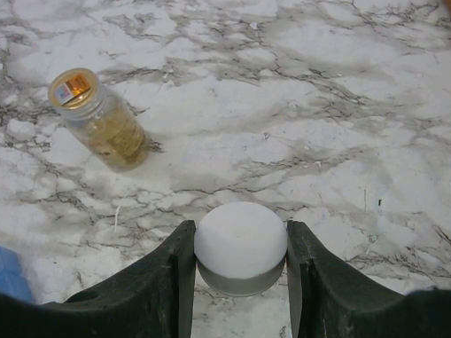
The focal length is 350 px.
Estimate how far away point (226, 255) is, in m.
0.132
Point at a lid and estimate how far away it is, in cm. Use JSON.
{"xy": [73, 88], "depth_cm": 26.0}
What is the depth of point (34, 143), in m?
0.362
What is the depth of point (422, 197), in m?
0.301
